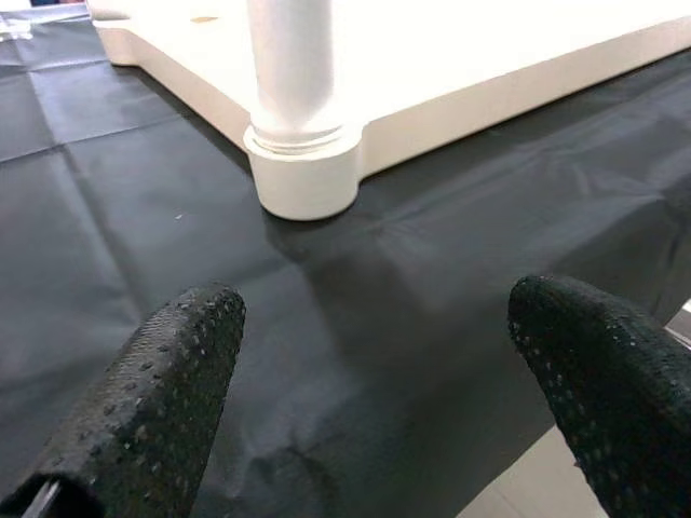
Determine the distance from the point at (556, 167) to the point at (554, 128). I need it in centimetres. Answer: ~5.8 cm
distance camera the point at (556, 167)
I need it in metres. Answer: Depth: 0.267 m.
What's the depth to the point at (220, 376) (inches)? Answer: I'd estimate 3.3 in.
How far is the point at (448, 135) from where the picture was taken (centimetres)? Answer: The camera is 28.1 cm from the point at (448, 135).
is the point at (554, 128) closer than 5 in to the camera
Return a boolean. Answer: False
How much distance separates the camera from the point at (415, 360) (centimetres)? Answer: It's about 17.0 cm away.
